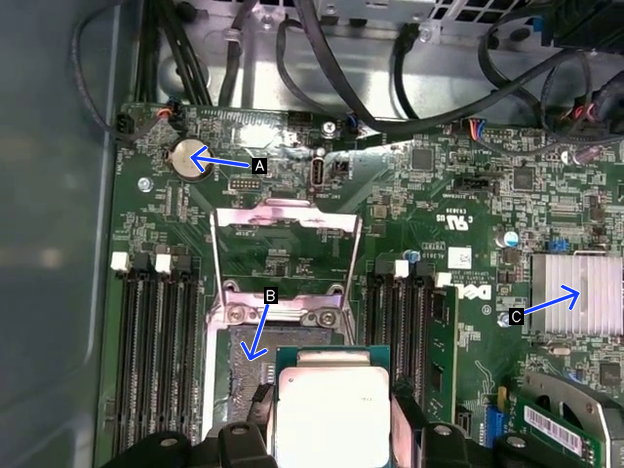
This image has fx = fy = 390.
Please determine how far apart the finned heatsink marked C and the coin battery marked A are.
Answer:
I'd say 21.4 centimetres.
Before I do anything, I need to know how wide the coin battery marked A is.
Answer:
My estimate is 2.4 centimetres.
